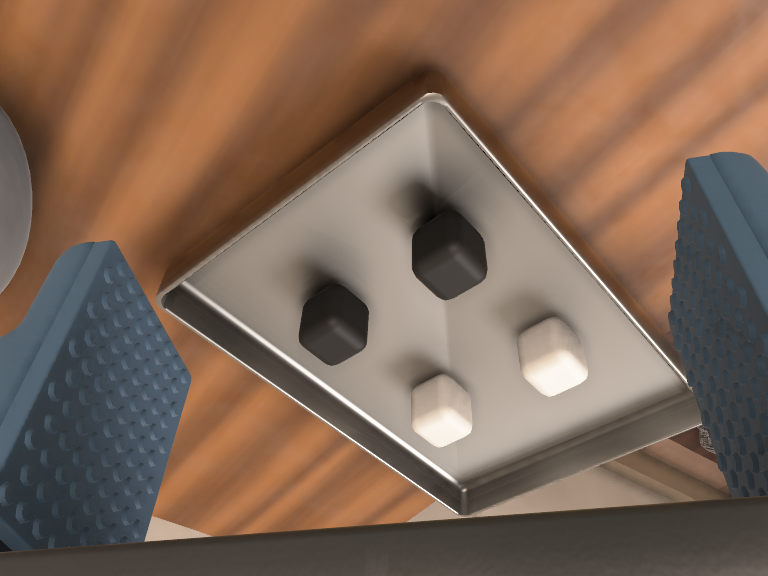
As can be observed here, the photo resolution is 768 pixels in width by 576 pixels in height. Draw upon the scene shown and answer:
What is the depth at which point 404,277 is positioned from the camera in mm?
453

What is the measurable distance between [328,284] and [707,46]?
9.80 inches

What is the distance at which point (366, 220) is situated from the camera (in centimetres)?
42.4

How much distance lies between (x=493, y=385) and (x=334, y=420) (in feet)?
0.384

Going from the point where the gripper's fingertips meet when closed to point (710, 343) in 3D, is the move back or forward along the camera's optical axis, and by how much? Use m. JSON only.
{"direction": "back", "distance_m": 0.022}

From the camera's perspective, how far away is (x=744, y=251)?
9.4 cm

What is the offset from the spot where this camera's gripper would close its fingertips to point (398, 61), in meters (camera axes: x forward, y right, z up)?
(0.230, 0.004, 0.112)

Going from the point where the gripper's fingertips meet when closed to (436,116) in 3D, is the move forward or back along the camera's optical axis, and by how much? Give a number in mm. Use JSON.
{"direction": "forward", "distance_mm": 245}

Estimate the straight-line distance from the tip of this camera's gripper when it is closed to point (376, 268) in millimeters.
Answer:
317

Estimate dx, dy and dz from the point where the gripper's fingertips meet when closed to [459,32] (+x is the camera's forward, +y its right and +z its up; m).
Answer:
(0.219, 0.033, 0.123)

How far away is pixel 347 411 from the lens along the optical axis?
536mm

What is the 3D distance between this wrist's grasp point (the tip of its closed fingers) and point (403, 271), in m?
0.318

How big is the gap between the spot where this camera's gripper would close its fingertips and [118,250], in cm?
5.1

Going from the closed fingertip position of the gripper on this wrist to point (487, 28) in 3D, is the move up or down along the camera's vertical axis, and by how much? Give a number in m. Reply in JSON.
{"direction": "up", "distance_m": 0.124}

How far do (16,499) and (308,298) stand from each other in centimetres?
37.5

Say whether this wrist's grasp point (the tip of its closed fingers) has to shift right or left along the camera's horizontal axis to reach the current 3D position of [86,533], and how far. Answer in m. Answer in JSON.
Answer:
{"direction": "left", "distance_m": 0.047}

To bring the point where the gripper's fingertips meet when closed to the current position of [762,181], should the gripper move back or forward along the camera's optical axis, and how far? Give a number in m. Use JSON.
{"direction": "back", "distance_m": 0.028}

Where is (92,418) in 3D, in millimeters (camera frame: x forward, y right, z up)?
(113, -45, -20)

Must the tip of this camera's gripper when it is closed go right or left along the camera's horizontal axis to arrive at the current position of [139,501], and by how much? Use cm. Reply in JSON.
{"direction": "left", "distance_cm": 4.5}

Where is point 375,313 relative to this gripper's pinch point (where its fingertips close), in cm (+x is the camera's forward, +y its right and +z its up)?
(34.3, -0.9, -1.8)
